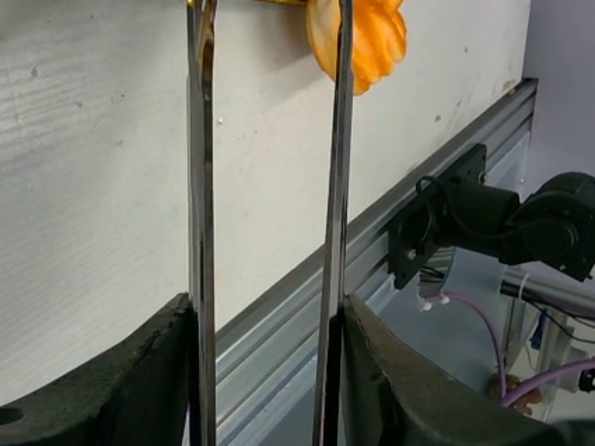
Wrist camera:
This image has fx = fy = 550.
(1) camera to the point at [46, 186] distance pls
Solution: 0.20 m
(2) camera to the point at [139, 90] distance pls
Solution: 0.22 m
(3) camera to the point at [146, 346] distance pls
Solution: 0.10 m
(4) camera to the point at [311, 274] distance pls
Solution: 0.37 m
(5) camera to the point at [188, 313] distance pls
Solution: 0.13 m
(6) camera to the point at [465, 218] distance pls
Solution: 0.48 m
